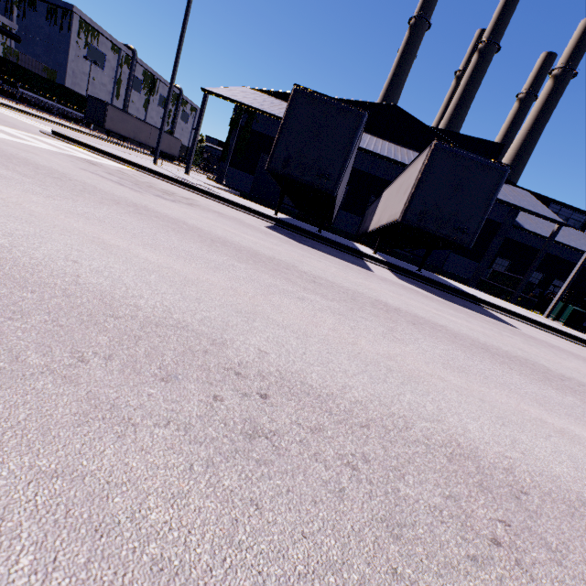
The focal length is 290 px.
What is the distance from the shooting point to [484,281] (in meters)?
23.7

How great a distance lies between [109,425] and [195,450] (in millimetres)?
364

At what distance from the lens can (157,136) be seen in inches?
1649

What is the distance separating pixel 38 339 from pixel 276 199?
25950mm

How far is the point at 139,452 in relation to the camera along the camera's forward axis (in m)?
1.14

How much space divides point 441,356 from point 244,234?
5006 millimetres

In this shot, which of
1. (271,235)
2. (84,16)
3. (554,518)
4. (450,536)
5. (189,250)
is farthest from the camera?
(84,16)

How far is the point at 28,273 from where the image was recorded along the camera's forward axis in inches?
80.5

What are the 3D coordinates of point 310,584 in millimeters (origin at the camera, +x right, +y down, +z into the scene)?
(58, 939, 944)

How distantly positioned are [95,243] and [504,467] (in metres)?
3.98

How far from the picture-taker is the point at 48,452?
40.3 inches

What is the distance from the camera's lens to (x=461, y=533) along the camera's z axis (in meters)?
1.34

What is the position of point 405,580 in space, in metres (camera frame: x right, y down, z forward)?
(0.40, 1.04, 1.06)

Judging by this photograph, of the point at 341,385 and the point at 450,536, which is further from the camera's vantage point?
the point at 341,385

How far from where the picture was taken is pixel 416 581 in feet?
3.51

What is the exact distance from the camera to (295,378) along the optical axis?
2025 millimetres

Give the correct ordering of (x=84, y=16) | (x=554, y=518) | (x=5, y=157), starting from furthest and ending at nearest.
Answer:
(x=84, y=16) → (x=5, y=157) → (x=554, y=518)

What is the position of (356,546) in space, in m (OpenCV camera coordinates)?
(0.24, 0.96, 1.11)

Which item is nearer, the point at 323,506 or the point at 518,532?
the point at 323,506

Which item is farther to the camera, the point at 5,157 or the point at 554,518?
the point at 5,157

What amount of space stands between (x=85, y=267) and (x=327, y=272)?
4.62 metres

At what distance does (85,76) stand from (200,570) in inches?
2773

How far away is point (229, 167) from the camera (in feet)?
84.5
